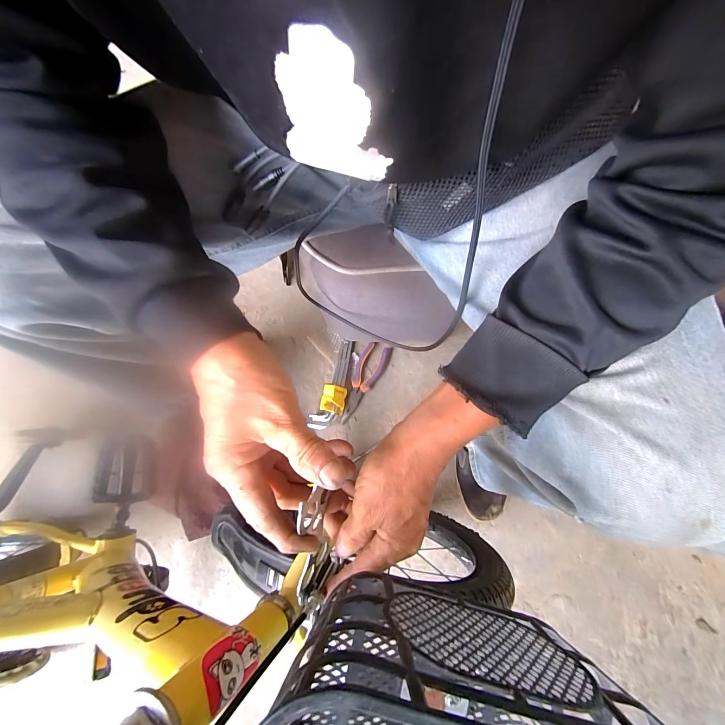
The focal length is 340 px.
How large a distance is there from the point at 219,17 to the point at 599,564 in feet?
2.832

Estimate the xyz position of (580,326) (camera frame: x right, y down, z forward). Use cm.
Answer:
(13.0, -2.1, 20.1)

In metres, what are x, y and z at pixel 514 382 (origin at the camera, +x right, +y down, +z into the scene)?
(0.098, 0.013, 0.216)

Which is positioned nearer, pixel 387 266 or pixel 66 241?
pixel 66 241

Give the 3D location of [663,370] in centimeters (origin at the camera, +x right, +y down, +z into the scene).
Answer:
(19.6, 0.5, 21.8)

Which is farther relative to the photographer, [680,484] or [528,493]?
[528,493]

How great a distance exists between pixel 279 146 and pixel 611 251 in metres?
0.229

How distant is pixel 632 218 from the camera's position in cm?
18.8

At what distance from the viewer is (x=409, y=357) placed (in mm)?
725

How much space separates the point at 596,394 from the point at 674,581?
65.6 centimetres

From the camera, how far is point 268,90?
19.6 centimetres

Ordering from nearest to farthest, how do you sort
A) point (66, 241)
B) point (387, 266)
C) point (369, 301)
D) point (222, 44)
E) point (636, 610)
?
point (222, 44)
point (66, 241)
point (387, 266)
point (369, 301)
point (636, 610)

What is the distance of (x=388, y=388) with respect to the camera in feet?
2.339

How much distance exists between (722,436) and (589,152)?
233 millimetres

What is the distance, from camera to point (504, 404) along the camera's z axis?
21.5 cm

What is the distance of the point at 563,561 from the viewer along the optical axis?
2.013ft

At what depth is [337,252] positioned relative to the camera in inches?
17.10

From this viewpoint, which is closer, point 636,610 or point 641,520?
point 641,520

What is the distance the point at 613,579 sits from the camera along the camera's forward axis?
1.982ft

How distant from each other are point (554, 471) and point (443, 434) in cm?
10.3

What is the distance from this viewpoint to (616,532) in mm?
236

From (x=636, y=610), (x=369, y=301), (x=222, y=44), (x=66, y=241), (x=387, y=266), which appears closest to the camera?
(x=222, y=44)

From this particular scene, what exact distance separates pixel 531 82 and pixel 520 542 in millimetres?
687
